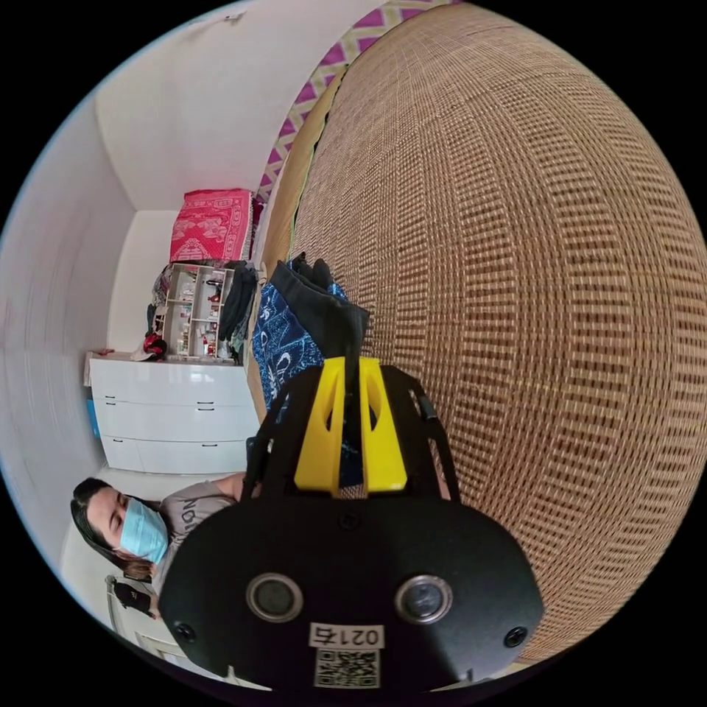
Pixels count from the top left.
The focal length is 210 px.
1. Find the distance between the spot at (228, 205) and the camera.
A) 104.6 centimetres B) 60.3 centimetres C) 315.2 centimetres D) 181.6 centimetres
C)
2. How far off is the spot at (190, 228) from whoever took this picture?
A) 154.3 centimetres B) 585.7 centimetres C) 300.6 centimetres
C)
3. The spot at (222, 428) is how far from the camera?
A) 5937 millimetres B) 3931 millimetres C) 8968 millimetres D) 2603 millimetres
B)
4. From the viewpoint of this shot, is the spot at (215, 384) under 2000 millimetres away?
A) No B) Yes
A)
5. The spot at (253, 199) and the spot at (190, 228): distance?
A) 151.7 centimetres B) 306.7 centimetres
A)
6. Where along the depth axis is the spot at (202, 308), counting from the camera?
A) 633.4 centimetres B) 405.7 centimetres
B)
